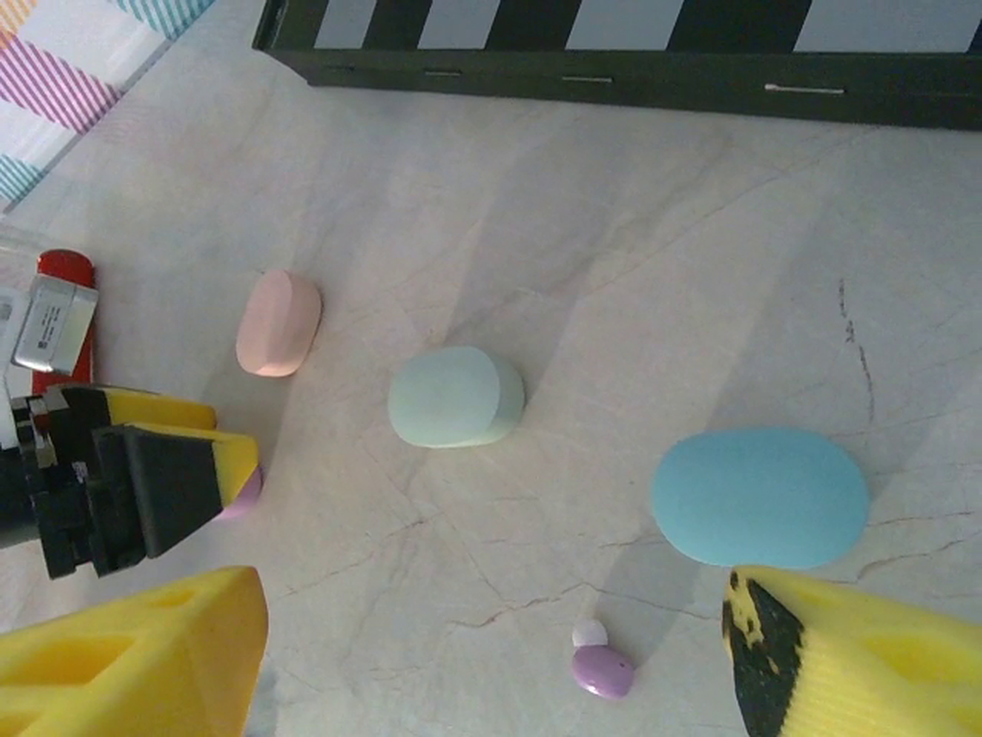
The left/right displacement of the purple earbud at 602,668 relative to the tool tip is 4 centimetres to the right.
In the gripper's frame, the purple earbud at 602,668's up/down displacement from the approach line is 11 centimetres down.
The remaining forward travel before the fingers are even with the purple earbud at 602,668 is 7 centimetres.
